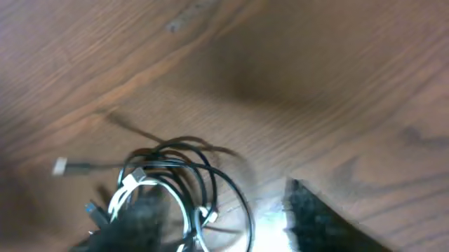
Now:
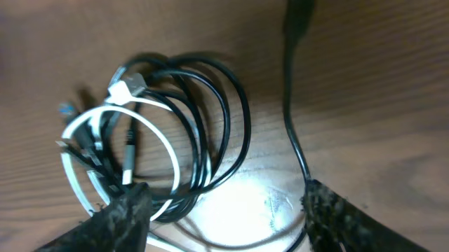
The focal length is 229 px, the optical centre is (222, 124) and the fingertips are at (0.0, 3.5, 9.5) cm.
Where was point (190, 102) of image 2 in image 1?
[176, 175]
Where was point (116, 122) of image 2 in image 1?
[130, 200]
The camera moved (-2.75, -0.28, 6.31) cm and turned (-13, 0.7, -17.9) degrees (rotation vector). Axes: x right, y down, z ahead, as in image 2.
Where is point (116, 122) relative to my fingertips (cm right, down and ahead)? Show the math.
Same point in image 1: (130, 200)
Lens distortion: small
With the camera's turn undone = (130, 200) rotated by (13, -0.7, 17.9) degrees = (119, 116)
Parallax in y = 116 - 122 = -6 px, too small to triangulate
Depth ~ 18.5 cm
Right of the camera = (x - centre x) * depth / focal length = (116 - 222) * 18.5 / 229 = -8.6 cm
Down from the camera = (y - centre y) * depth / focal length = (122 - 124) * 18.5 / 229 = -0.2 cm
From the fingertips = (right, down, depth) - fingertips = (-8.6, -0.2, 18.5) - (0.0, 3.5, 9.5) = (-8.6, -3.7, 9.0) cm
Between the fingers? no
